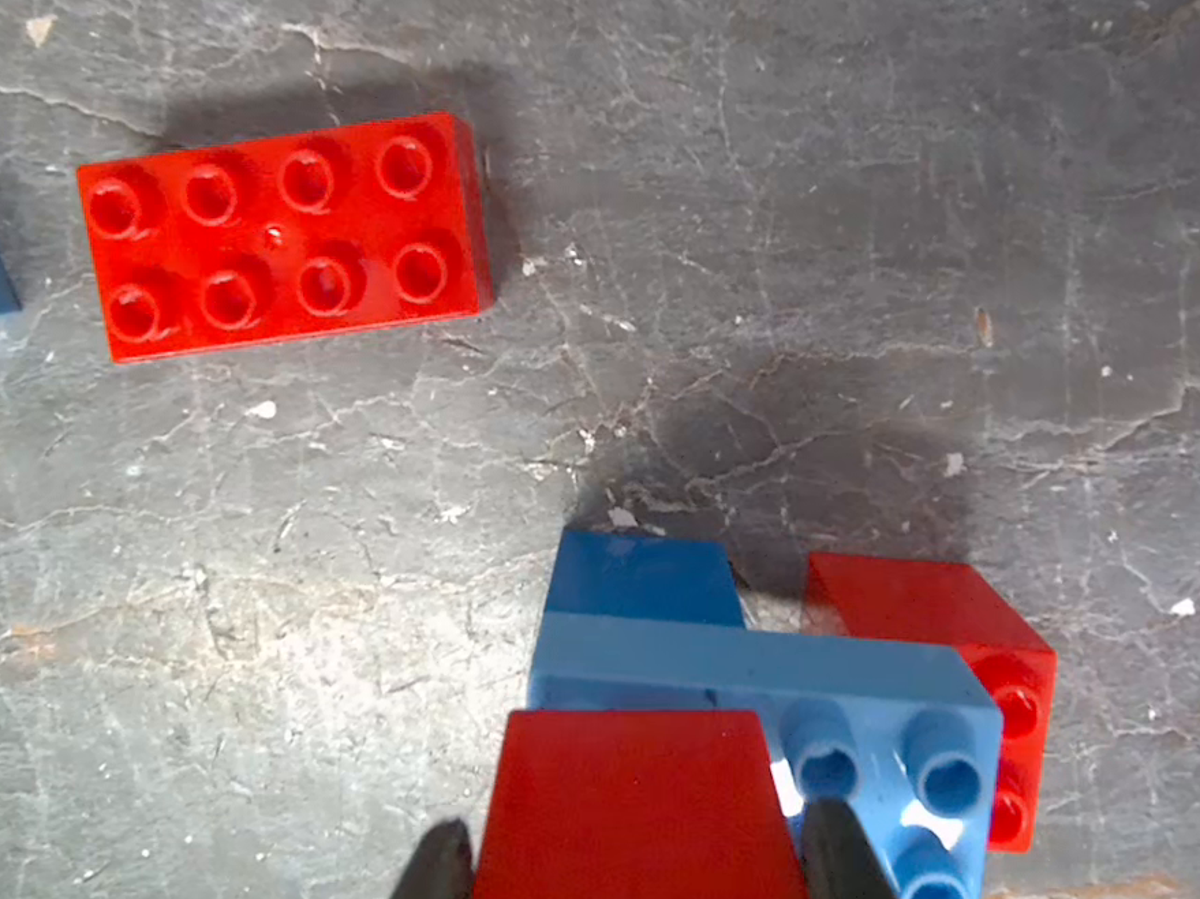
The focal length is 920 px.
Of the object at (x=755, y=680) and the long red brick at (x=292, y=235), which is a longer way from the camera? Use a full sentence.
Of the two, the object at (x=755, y=680) and the long red brick at (x=292, y=235), the farther is the long red brick.
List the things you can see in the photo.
There are red and blue toy building bricks on a worn, scratched surface, with dark gripper fingertips at the bottom edge.
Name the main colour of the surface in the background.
The surface is mostly grey.
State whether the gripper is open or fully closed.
The gripper is not fully closed, as its fingertips are apart on either side of a block.
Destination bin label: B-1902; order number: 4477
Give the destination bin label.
B-1902
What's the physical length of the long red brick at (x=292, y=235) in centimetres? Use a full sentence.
The longest visible dimension of the long red brick at (x=292, y=235) is 6.6 cm.
